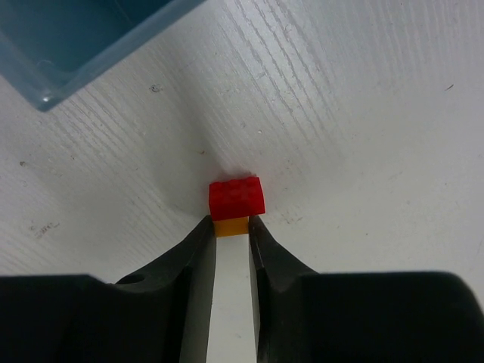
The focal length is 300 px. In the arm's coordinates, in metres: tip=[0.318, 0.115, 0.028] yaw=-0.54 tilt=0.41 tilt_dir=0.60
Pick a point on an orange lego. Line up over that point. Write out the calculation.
Orange lego: at (232, 228)
Where the gripper would land: (233, 222)
Gap right in the image ≈ -0.001 m
Gap up in the image ≈ 0.001 m
Image right, in the arm's axes = (cos(yaw), sin(yaw)) = (cos(-0.54), sin(-0.54)) = (0.858, -0.514)
Image up, in the arm's axes = (-sin(yaw), cos(yaw)) = (0.514, 0.858)
Move = gap right × image right + gap up × image up = -0.001 × (0.858, -0.514) + 0.001 × (0.514, 0.858) = (0.000, 0.001) m
New position = tip + move = (0.318, 0.115) + (0.000, 0.001) = (0.318, 0.116) m
Distance to move = √(0.000² + 0.001²) = 0.001 m
Already lined up (within 0.02 m)? 0.001 < 0.02, so yes
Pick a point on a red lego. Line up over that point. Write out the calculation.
Red lego: at (237, 198)
Where the gripper would land: (233, 222)
Gap right in the image ≈ 0.002 m
Gap up in the image ≈ 0.018 m
Image right, in the arm's axes = (cos(yaw), sin(yaw)) = (cos(-0.54), sin(-0.54)) = (0.858, -0.514)
Image up, in the arm's axes = (-sin(yaw), cos(yaw)) = (0.514, 0.858)
Move = gap right × image right + gap up × image up = 0.002 × (0.858, -0.514) + 0.018 × (0.514, 0.858) = (0.011, 0.014) m
New position = tip + move = (0.318, 0.115) + (0.011, 0.014) = (0.329, 0.129) m
Distance to move = √(0.011² + 0.014²) = 0.018 m
Already lined up (within 0.02 m)? 0.018 < 0.02, so yes
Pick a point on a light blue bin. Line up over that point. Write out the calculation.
Light blue bin: at (69, 38)
Where the gripper would land: (233, 222)
Gap right in the image ≈ -0.054 m
Gap up in the image ≈ 0.084 m
Image right, in the arm's axes = (cos(yaw), sin(yaw)) = (cos(-0.54), sin(-0.54)) = (0.858, -0.514)
Image up, in the arm's axes = (-sin(yaw), cos(yaw)) = (0.514, 0.858)
Move = gap right × image right + gap up × image up = -0.054 × (0.858, -0.514) + 0.084 × (0.514, 0.858) = (-0.003, 0.100) m
New position = tip + move = (0.318, 0.115) + (-0.003, 0.100) = (0.315, 0.215) m
Distance to move = √((-0.003)² + 0.100²) = 0.100 m
Already lined up (within 0.02 m)? 0.100 ≥ 0.02, so no
